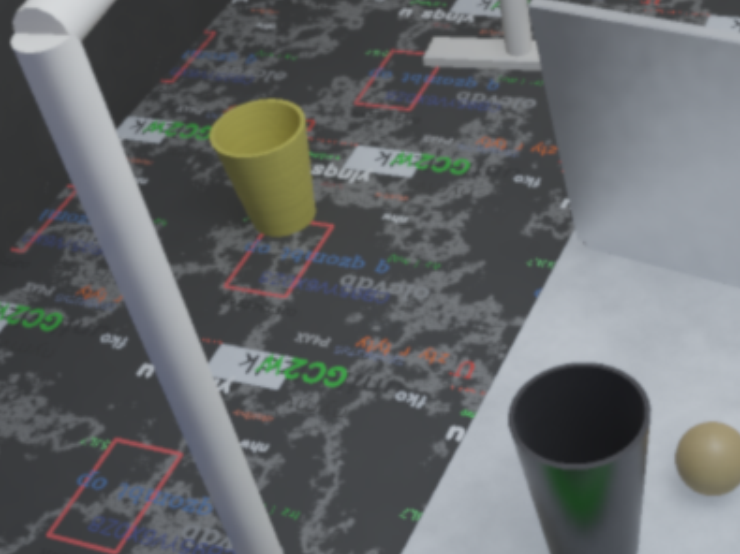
Input: Find the distance between the cup located at <592, 495> and the camera. Give it in mm.
Output: 645
Input: Let me know the depth of the spot at pixel <450, 377>. Give it in mm.
Output: 852
Input: Judging by depth only, is the spot at pixel <274, 545> nearer to the viewer than the spot at pixel <493, 268>? (yes/no)
Output: Yes
Input: The spot at pixel <564, 83> or the spot at pixel <163, 306>, farther from camera?
Output: spot at pixel <564, 83>
Input: How far back from the lens is the spot at pixel <525, 53> in mm?
Output: 1092
Input: How far does the spot at pixel <523, 403> lie from the point of view of this shot in mm?
Output: 676
Input: What distance is there between the spot at pixel <493, 268> and the cup located at <592, 495> in mm?
Output: 301
